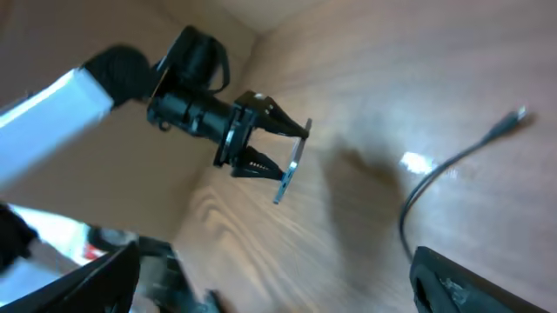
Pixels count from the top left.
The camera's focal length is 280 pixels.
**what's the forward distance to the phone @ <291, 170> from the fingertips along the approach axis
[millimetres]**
About 220mm.

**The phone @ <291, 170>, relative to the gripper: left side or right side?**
Right.

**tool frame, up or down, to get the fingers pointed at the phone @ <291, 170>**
Down.

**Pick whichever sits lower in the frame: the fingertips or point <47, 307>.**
Point <47, 307>.

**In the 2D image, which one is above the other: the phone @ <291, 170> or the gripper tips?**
The phone @ <291, 170>.

